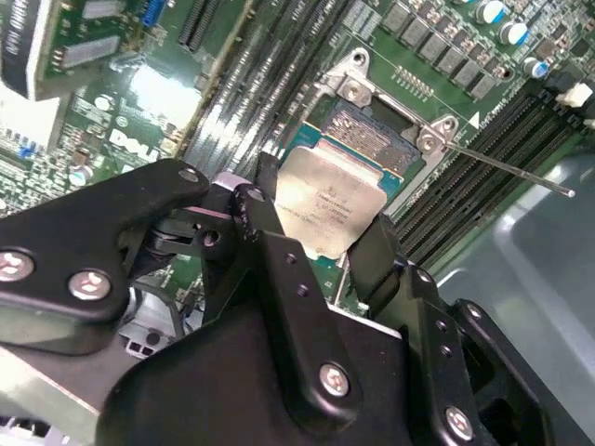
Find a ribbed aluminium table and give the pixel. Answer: This photo doesn't show any ribbed aluminium table.
From the camera, how far is the cpu at (330, 205)? Answer: 6 in
Where in the image do you see the open motherboard socket, and how far from the camera (in inches)? Answer: (372, 129), 7 in
